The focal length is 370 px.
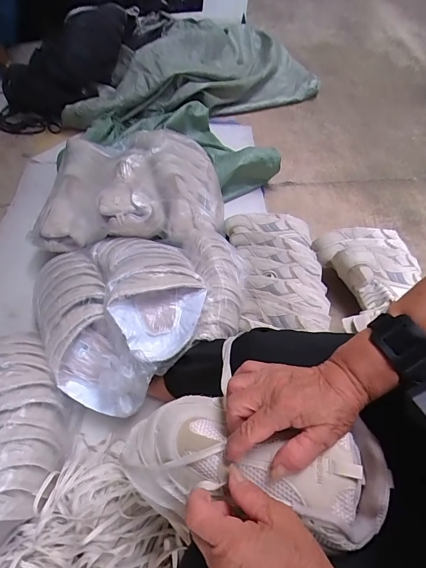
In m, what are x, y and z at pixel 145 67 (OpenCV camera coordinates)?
(-0.247, -0.794, 1.357)

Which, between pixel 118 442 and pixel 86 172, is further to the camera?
pixel 86 172

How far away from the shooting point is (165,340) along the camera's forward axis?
0.685m

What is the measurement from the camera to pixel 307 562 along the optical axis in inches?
10.04

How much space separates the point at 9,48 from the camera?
1.648m

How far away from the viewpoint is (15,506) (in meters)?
0.558

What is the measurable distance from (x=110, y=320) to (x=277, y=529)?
0.489m

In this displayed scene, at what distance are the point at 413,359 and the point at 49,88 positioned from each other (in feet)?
5.016

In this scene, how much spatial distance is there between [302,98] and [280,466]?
173.3 cm

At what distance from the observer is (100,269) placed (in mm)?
814

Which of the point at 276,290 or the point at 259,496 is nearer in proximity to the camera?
the point at 259,496

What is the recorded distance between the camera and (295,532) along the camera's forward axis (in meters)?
0.272

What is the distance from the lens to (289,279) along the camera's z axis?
0.811 m

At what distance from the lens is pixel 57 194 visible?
921mm

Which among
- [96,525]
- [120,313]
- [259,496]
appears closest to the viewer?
[259,496]

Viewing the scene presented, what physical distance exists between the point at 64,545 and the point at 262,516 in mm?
456

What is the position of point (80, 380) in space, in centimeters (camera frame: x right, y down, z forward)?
(-25.9, 18.8, 72.4)

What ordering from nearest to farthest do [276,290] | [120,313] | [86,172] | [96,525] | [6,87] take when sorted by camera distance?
[96,525] < [120,313] < [276,290] < [86,172] < [6,87]

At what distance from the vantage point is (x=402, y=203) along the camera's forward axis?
1.166 m

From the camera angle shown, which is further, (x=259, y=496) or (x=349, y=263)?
(x=349, y=263)

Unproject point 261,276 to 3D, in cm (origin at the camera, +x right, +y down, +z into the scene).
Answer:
(11.1, -1.6, 84.5)

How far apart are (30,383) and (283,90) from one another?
1642 millimetres

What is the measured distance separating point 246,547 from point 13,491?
0.469 m
